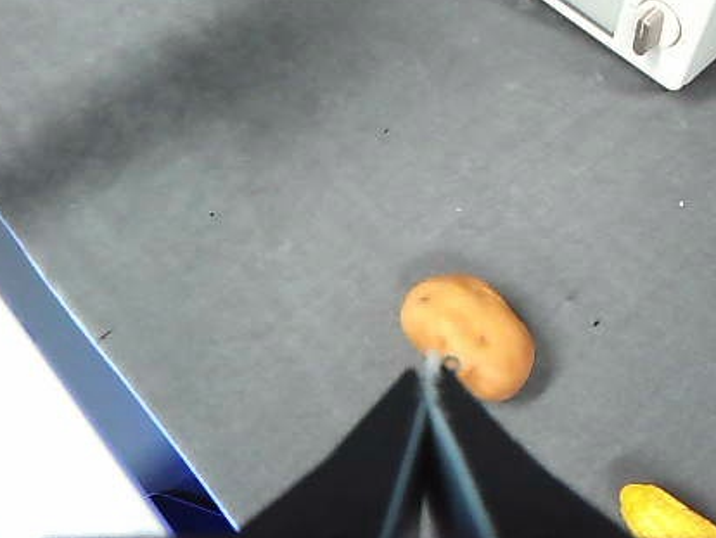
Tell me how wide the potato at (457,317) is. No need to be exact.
5 cm.
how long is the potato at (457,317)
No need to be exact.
9 cm.
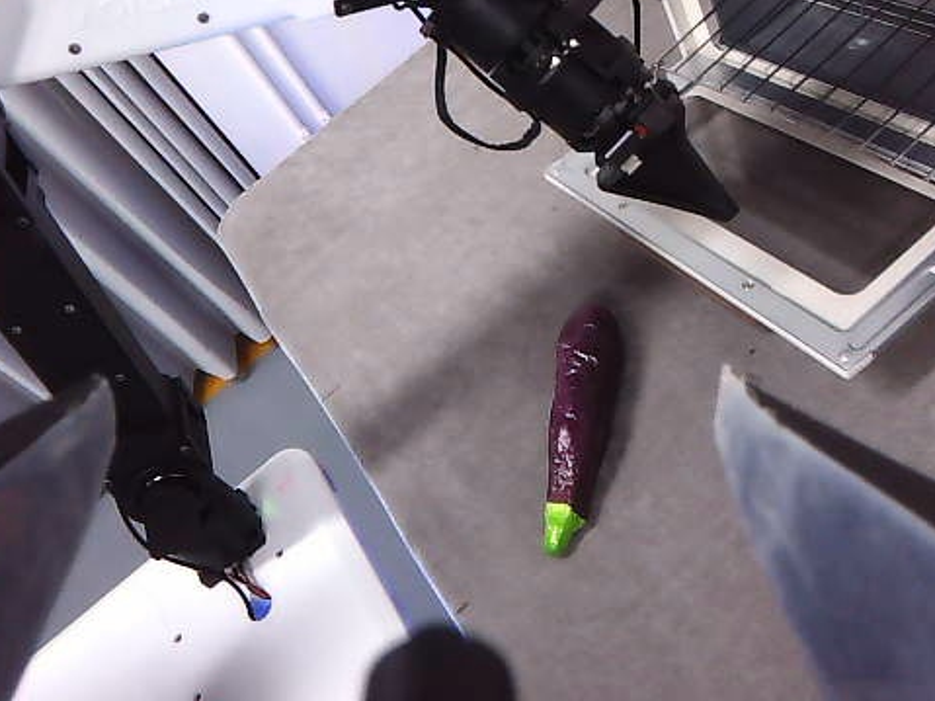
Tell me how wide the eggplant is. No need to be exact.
4 cm.
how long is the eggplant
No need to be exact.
16 cm.
